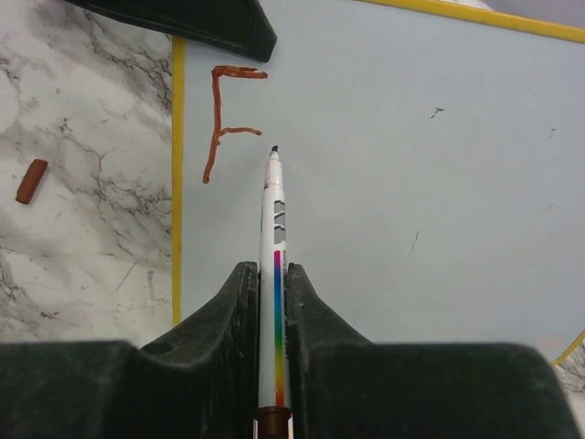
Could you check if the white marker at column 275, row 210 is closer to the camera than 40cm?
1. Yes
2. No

1.

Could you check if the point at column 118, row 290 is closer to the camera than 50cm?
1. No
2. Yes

2.

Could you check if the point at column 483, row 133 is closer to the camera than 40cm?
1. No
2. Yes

2.

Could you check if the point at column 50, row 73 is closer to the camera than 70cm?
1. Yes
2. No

1.

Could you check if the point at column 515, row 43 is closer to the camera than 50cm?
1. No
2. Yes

2.

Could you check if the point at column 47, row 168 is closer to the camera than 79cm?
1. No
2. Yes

2.

